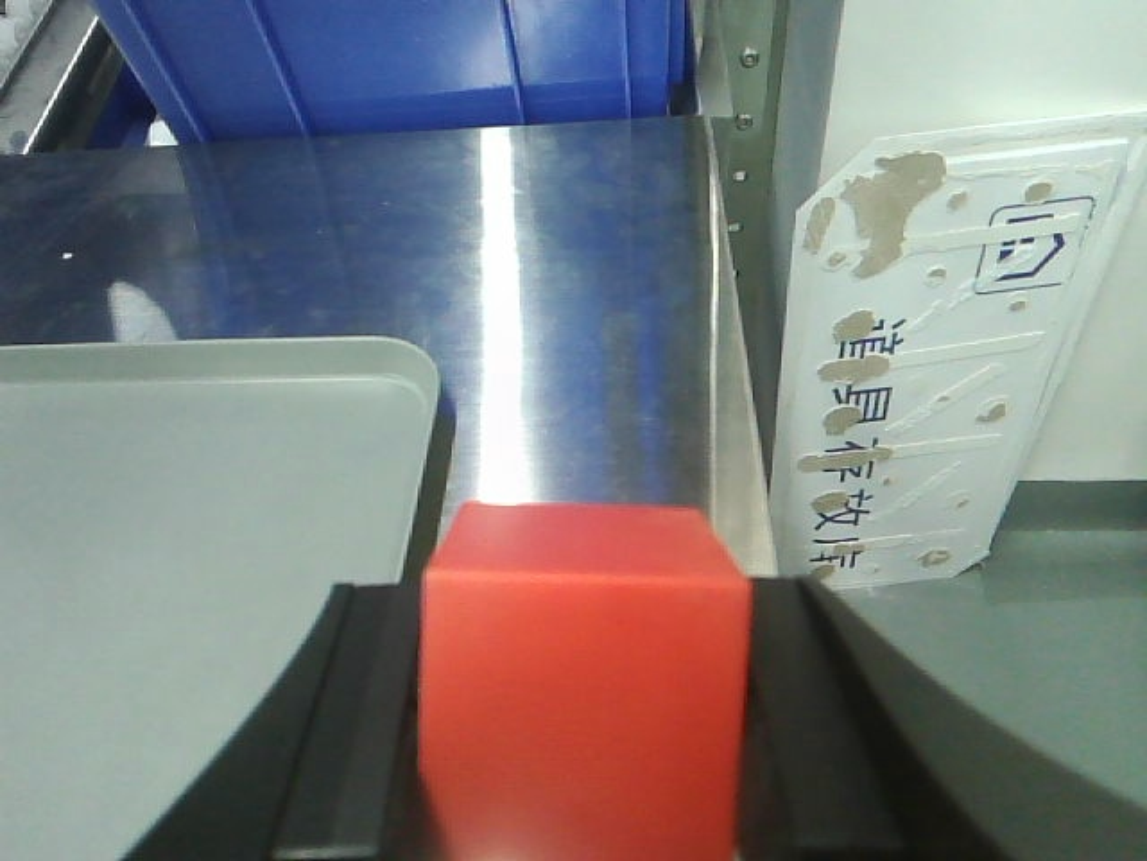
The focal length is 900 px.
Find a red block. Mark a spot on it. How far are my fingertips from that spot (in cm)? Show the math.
Where the fingertips would meet: pixel (576, 627), depth ~ 12.0 cm
Red block: pixel (585, 673), depth ~ 8.5 cm
Forward = object depth - fingertip depth = 8.5 - 12.0 = -3.5 cm
Right of the fingertips ~ 0.1 cm
Down from the fingertips ~ -0.4 cm
Total distance = sqrt(forward**2 + right**2 + down**2) = sqrt((-3.5)**2 + 0.1**2 + (-0.4)**2) = 3.5 cm
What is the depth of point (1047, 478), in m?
1.10
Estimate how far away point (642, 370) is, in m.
0.38
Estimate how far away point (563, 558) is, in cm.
9.2
